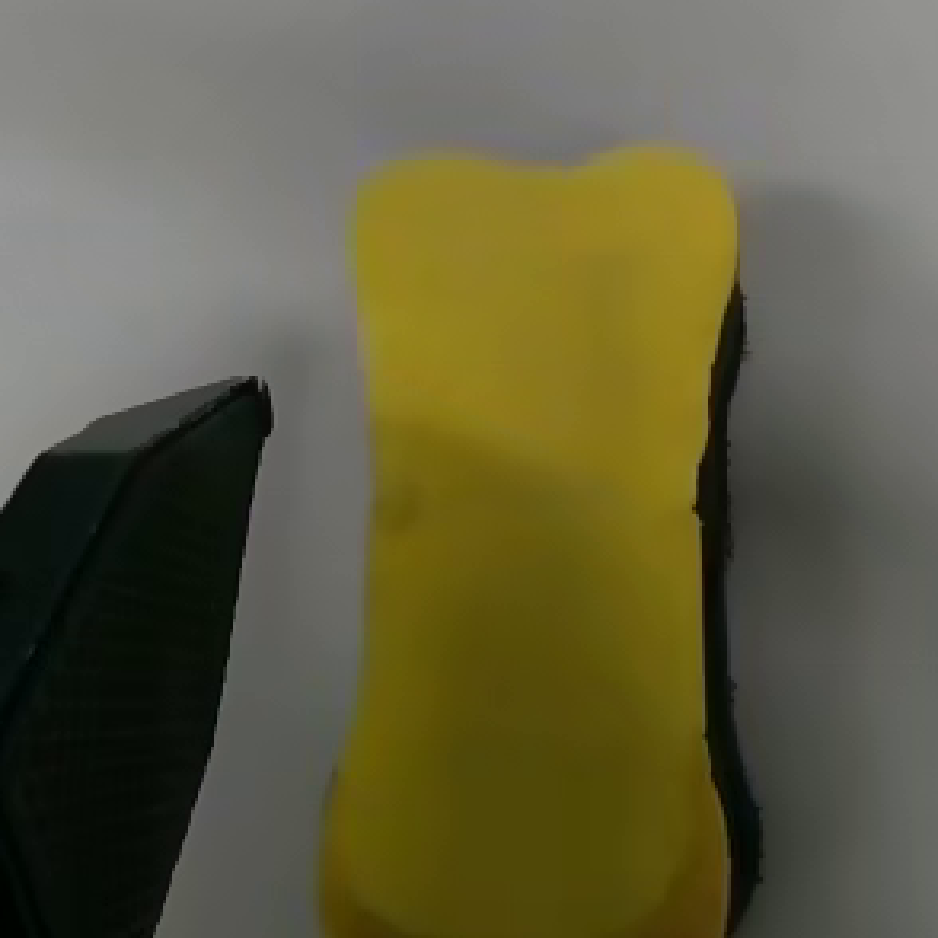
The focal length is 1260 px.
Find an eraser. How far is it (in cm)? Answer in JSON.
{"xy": [547, 553], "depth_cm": 9.9}
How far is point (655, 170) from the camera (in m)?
0.112
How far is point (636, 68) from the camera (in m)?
0.138
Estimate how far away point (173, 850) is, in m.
0.081
